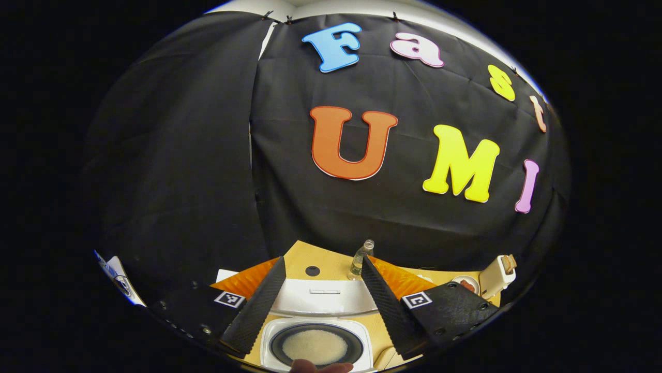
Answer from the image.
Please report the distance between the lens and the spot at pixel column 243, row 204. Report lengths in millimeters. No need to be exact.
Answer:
642
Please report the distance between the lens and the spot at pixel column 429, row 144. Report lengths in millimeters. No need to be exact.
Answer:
490
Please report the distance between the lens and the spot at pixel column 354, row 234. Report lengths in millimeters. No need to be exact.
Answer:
657
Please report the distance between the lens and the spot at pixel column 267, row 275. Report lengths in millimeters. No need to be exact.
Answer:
102
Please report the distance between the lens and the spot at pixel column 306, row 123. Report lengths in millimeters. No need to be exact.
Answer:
592
